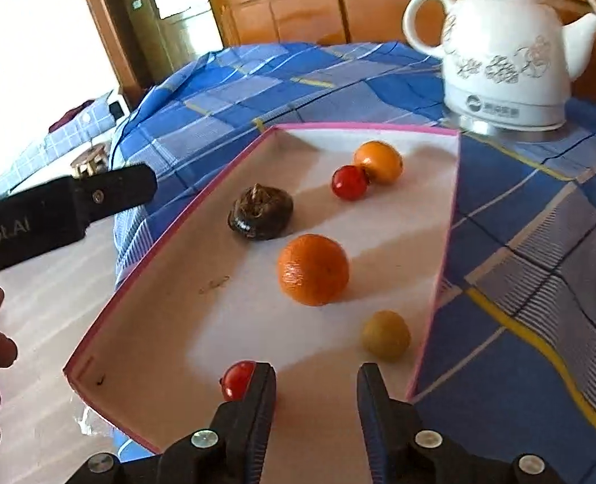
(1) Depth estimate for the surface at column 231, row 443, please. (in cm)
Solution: 7.2 centimeters
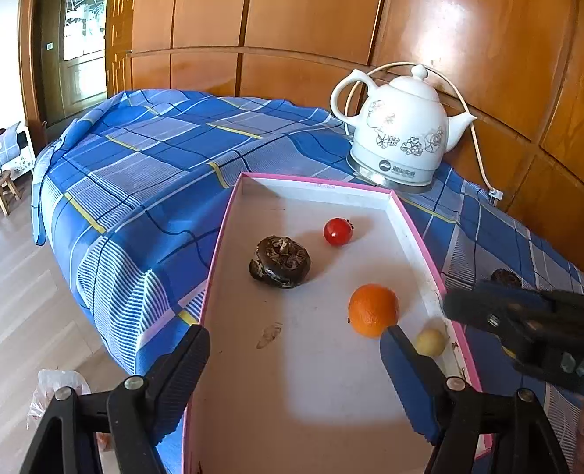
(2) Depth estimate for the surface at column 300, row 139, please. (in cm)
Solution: 43.4 centimeters
